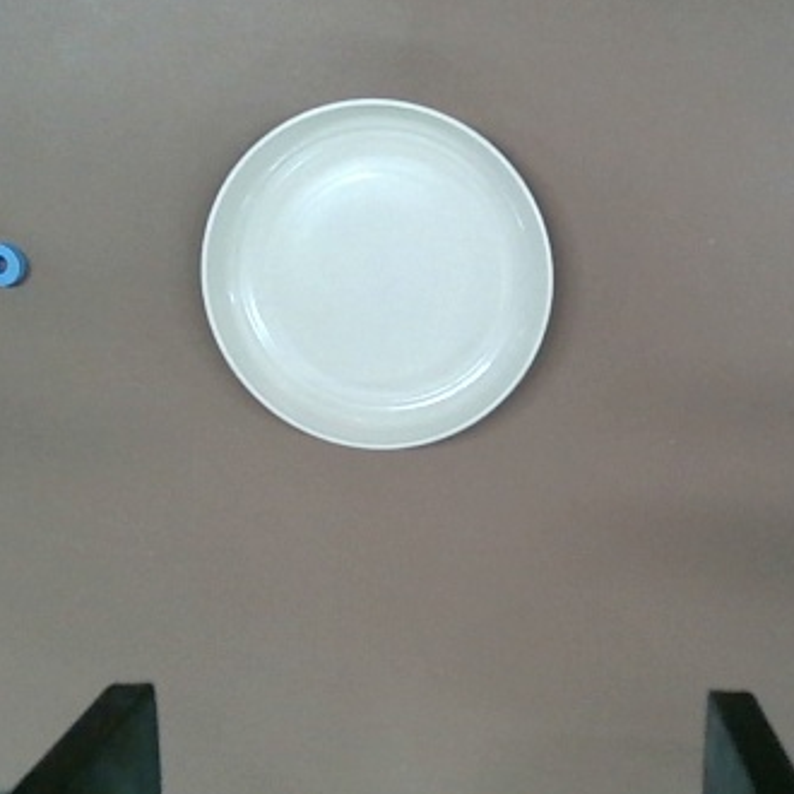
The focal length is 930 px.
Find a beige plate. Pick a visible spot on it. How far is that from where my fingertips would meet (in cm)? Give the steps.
Where the fingertips would meet: pixel (440, 710), depth ≈ 16.4 cm
Beige plate: pixel (376, 273), depth ≈ 54.6 cm
Forward = object depth − fingertip depth = 54.6 − 16.4 = 38.2 cm
Right of the fingertips ≈ -6.2 cm
Down from the fingertips ≈ -11.8 cm
Distance = √(forward² + right² + down²) = √(38.2² + (-6.2)² + (-11.8)²) = 40.5 cm
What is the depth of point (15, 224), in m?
0.549
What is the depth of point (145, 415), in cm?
57.4
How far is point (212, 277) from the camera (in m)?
0.532
